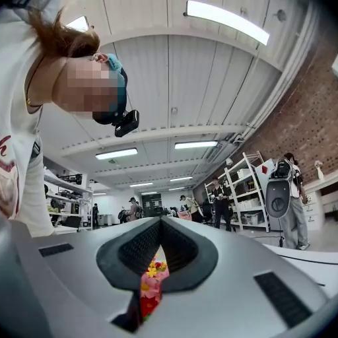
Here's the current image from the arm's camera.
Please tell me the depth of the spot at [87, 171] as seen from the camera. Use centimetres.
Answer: 370
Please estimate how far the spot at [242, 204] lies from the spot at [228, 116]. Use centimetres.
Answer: 247
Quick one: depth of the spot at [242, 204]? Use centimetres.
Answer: 246
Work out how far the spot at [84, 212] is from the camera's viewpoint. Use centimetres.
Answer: 277
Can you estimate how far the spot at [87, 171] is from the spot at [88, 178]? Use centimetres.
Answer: 34
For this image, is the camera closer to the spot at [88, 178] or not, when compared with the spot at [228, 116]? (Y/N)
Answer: N
